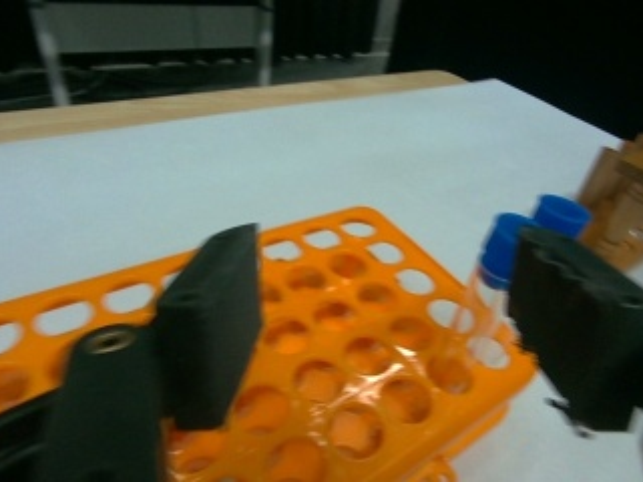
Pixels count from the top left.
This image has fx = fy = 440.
Operator: For this image, is the point at column 169, row 374 less than 20 cm away from the camera?
Robot: Yes.
Operator: What's the as-the-crow-flies distance from the point at column 424, row 454 to the point at column 420, row 430 (cm)?
Robot: 0.7 cm.
Operator: Pick the farther one: the point at column 179, row 41 or the point at column 17, row 219.
Robot: The point at column 179, row 41.
Operator: Need depth of the point at column 191, row 446 from the camera. In cm, please.
Robot: 13.9 cm.
Operator: Relative to the camera, is the point at column 143, row 41 farther off than the point at column 424, row 454?
Robot: Yes.
Operator: Estimate the camera's range to the point at column 420, row 430. In cm, please.
Robot: 14.5 cm.
